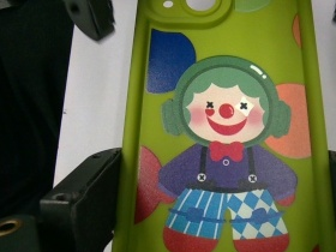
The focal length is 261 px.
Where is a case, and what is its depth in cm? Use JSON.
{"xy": [225, 149], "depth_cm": 8.2}
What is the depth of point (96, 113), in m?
0.186
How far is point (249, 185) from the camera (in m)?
0.079
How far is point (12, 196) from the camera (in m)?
0.265
